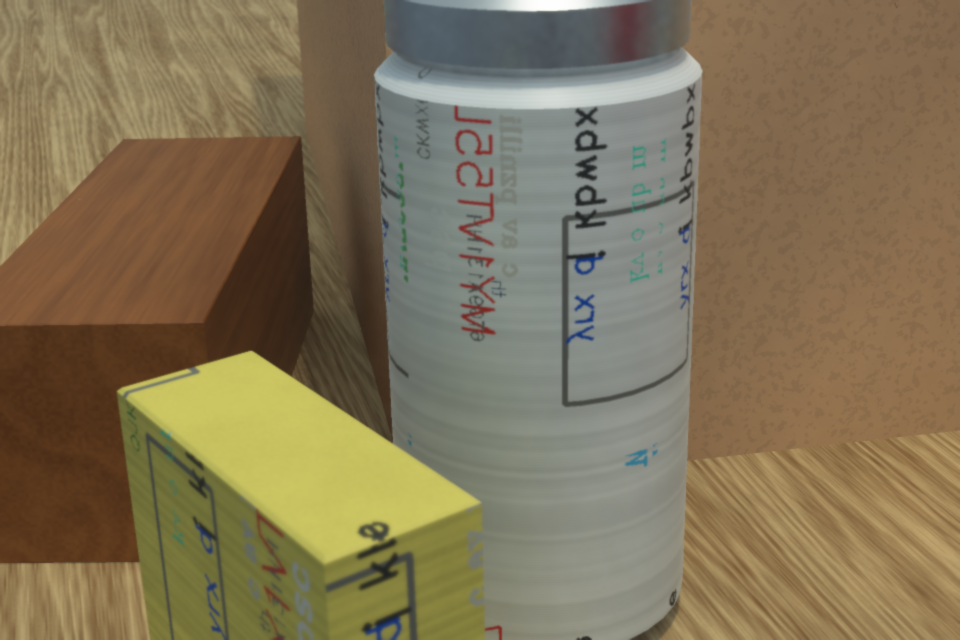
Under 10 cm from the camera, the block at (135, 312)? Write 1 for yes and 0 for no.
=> 0
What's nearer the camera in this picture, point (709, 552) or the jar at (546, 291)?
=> The jar at (546, 291).
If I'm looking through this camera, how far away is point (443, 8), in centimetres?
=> 26.5 cm.
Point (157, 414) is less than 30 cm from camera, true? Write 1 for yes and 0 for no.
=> 1
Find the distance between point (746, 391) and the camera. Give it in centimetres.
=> 40.2 cm.
